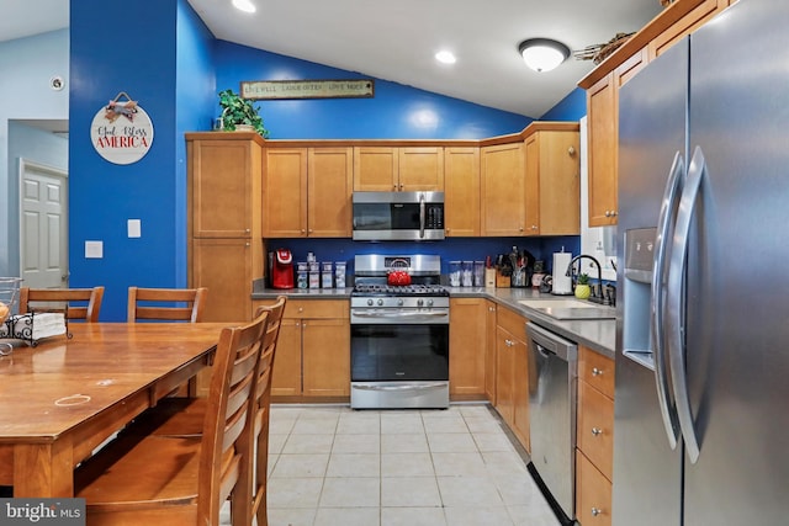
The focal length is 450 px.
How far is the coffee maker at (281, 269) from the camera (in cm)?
402.3
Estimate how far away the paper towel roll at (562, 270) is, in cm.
346.3
